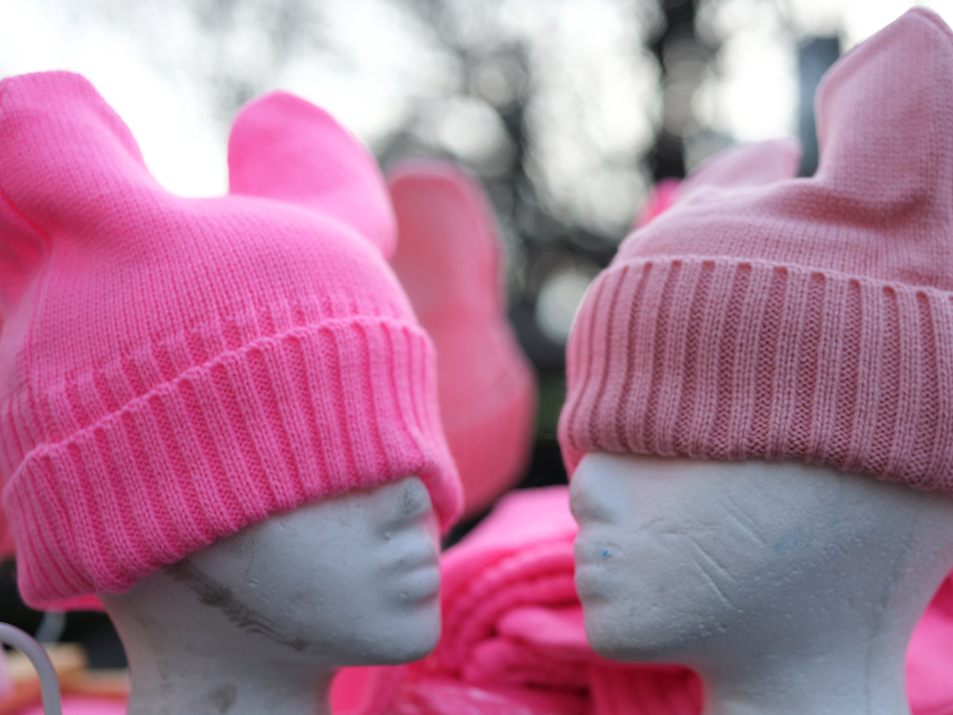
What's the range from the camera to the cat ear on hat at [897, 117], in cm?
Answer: 46.5
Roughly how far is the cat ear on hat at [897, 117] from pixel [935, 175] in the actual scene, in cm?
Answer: 3.1
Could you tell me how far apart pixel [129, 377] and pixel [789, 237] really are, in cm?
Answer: 29.3
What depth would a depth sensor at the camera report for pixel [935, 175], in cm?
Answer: 45.9
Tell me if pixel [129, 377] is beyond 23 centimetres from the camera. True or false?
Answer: True.
